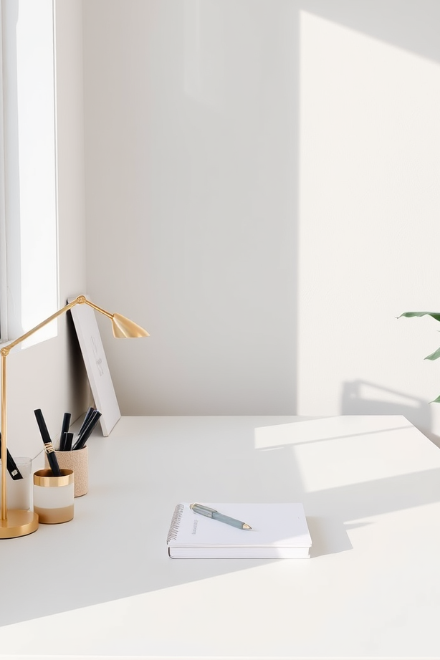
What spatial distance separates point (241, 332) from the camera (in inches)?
100

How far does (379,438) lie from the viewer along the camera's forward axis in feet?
6.81

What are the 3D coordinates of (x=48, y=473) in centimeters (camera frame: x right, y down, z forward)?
(-29, 24, 139)

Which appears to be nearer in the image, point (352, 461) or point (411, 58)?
point (352, 461)

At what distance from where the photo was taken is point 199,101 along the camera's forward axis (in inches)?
98.4

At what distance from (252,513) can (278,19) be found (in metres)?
1.65

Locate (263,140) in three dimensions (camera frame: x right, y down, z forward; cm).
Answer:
(13, -57, 251)

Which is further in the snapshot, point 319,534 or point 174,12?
point 174,12

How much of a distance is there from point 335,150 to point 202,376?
80 cm

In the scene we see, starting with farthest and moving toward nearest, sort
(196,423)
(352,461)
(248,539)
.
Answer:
(196,423), (352,461), (248,539)

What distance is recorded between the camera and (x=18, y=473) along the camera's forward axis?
136cm

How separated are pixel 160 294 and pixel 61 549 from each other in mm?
1346

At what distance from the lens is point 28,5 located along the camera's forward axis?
2016mm

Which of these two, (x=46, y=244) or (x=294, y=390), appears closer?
(x=46, y=244)

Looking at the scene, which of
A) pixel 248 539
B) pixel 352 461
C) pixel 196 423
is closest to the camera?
pixel 248 539

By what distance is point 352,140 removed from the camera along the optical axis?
8.26ft

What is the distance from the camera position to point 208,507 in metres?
1.39

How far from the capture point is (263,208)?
252 centimetres

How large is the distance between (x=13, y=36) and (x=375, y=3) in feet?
3.60

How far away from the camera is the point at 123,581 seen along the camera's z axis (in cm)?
114

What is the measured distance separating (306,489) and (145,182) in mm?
1252

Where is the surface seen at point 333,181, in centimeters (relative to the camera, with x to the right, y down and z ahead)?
(35, -45, 253)

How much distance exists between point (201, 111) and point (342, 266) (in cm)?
63
